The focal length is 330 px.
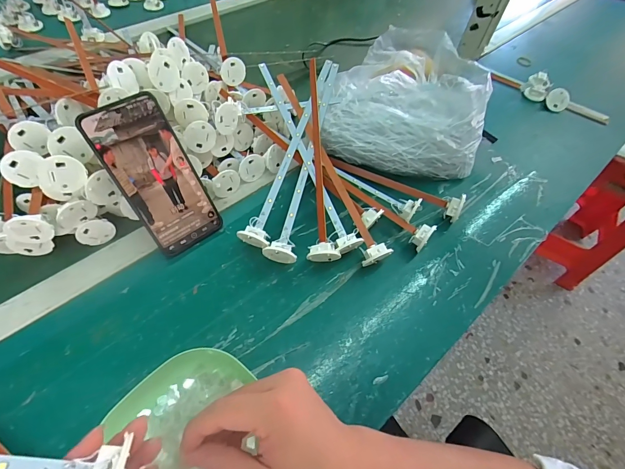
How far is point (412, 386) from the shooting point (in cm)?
33.6

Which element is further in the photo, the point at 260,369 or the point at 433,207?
the point at 433,207

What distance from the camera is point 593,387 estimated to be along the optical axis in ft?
3.64

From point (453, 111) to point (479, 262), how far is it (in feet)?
0.69

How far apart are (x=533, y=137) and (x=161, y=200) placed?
61.7 cm

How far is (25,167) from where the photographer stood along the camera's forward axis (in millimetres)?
345

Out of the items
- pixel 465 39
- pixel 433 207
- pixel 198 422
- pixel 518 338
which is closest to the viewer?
pixel 198 422

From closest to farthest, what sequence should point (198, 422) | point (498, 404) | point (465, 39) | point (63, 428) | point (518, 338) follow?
1. point (198, 422)
2. point (63, 428)
3. point (465, 39)
4. point (498, 404)
5. point (518, 338)

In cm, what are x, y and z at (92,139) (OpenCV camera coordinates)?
(-21.1, -9.1, 31.7)

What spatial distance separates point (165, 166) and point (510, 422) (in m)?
1.21

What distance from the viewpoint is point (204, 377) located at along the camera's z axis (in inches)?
12.33

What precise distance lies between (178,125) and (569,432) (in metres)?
1.37

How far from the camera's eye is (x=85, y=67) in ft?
1.38

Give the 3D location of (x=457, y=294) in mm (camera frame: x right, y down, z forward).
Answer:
(173, 72, 394)

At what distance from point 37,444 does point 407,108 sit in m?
0.54

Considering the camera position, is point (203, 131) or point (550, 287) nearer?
point (203, 131)

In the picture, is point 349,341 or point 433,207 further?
point 433,207

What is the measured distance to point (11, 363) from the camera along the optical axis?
1.027 feet

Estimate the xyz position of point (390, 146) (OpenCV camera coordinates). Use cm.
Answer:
(10.3, -11.7, 43.8)

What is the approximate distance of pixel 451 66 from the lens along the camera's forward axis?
1.633ft

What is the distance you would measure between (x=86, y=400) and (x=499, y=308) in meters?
1.29

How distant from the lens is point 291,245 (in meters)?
0.38

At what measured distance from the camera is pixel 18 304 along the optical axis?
1.132ft
